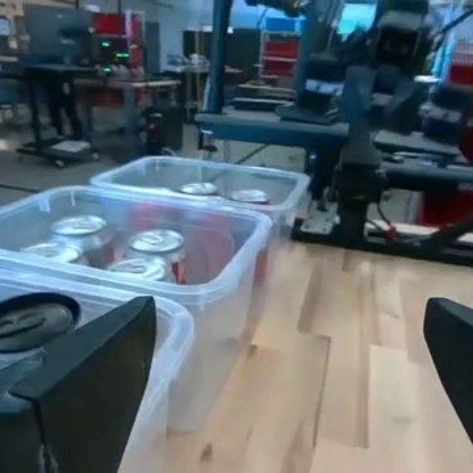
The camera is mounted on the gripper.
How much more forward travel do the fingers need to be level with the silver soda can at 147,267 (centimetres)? 24.1 centimetres
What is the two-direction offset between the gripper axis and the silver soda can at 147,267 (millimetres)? Left 103 millimetres, down 92 millimetres
